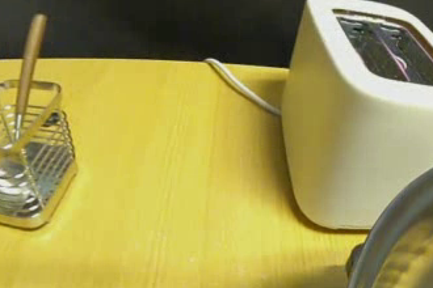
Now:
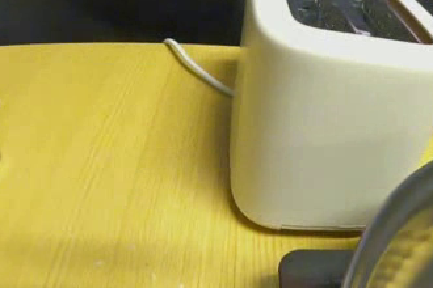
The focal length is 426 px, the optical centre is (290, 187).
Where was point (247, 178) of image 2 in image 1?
[313, 190]
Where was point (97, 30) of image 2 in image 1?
[136, 46]
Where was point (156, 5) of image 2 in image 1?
[196, 25]
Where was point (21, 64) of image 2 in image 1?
[76, 78]
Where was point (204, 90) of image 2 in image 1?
[252, 109]
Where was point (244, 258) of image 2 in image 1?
[314, 254]
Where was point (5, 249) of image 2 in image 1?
[102, 250]
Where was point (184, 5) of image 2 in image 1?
[222, 27]
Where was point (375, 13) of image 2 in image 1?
[410, 52]
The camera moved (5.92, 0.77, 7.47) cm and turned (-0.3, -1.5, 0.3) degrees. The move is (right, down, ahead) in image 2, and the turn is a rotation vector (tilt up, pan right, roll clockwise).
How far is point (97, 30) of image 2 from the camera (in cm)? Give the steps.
In image 1: (136, 46)
Lens distortion: too large to triangulate
Depth ≈ 57.7 cm
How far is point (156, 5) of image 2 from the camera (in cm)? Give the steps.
In image 1: (196, 25)
Lens distortion: too large to triangulate
Depth ≈ 56.5 cm
